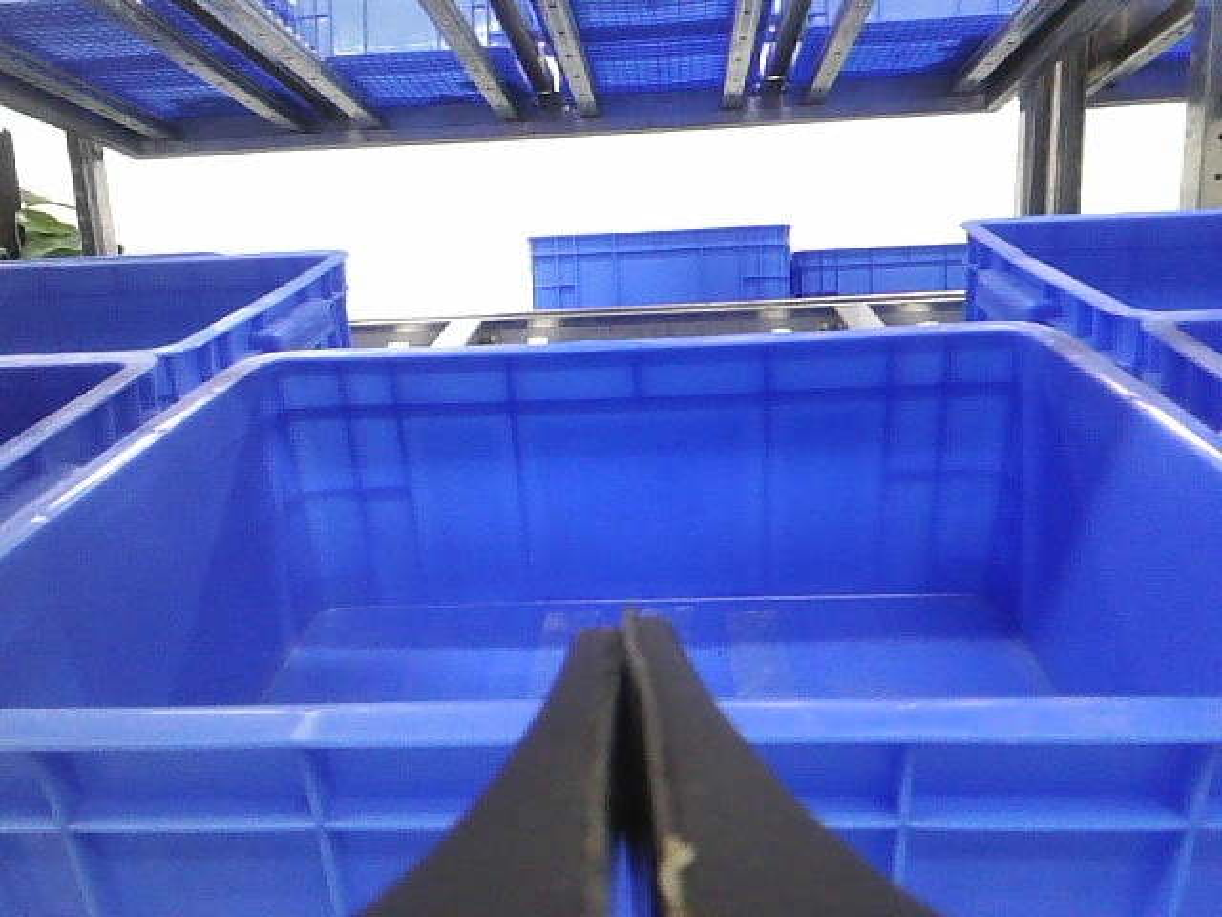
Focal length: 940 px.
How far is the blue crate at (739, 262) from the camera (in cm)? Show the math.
True size ~ 41.9 cm
Opposite edges: (532, 274), (788, 261)
Size in pixels = sqrt((788 - 532)**2 + (274 - 261)**2) = 256 px
Depth = focal length * true size / size in pixels = 940 * 41.9 / 256 = 153.9 cm
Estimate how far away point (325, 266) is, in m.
0.781
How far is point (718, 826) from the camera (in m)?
0.072
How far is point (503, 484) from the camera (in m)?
0.531
